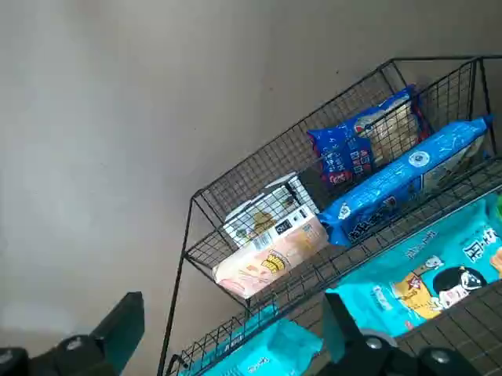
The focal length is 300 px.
The image puts the small box at <296, 236> at a depth of 38.5 cm.
The side of the gripper that the small box at <296, 236> is on is the right.
